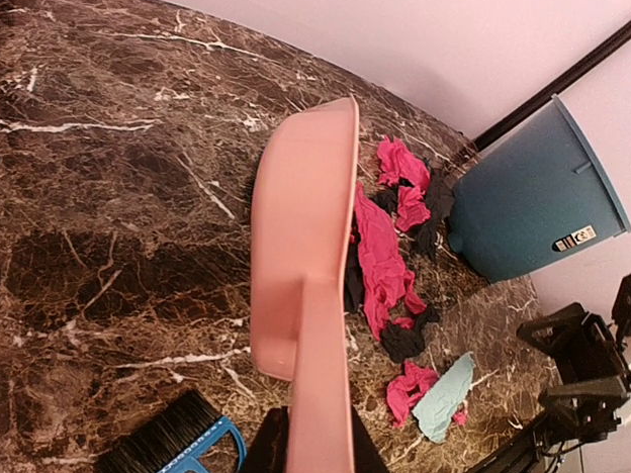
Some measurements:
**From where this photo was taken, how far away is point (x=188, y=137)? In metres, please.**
0.338 metres, roughly.

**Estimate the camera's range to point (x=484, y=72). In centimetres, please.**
The depth is 70.7 centimetres.

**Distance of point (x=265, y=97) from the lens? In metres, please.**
0.442 metres.

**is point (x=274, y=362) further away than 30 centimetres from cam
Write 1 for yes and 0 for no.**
0

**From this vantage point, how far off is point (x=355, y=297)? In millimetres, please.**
The camera is 361 millimetres from point (x=355, y=297).

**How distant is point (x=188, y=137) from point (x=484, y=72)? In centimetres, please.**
My estimate is 71.9 centimetres.

